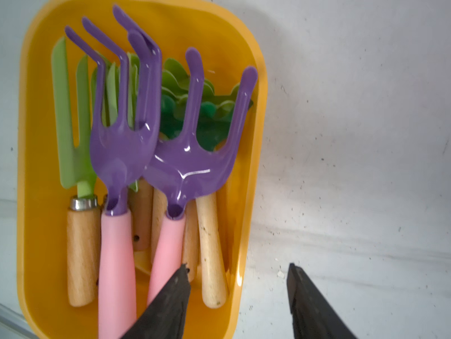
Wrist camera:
- Which direction, left or right, aligns the end effector with the storage box at (32,117)? Tell me briefly.
- Left.
- displacement to the green fork at (70,132), fingertip origin, gripper axes
Use cm. Reply in plain English.
- 11.9 centimeters left, 5.1 centimeters up and 6.5 centimeters forward to reach the green fork at (70,132).
- Which way in the onboard image, up or down, gets the tool pointing at the storage box at (32,117)? Tell me briefly.
- Should be up.
- remaining gripper advance to the storage box at (32,117) (cm)? Answer in a sentence.
- I'd say 6.6 centimeters.
